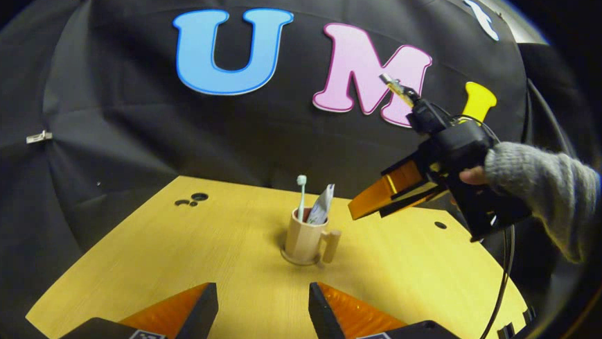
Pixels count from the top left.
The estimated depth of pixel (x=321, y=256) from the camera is 45.4 cm.
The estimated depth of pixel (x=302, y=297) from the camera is 33.5 cm.
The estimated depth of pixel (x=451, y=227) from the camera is 71.2 cm.
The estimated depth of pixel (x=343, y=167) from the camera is 72.1 cm.
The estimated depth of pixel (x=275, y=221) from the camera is 57.2 cm.
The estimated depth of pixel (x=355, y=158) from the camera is 70.5 cm.
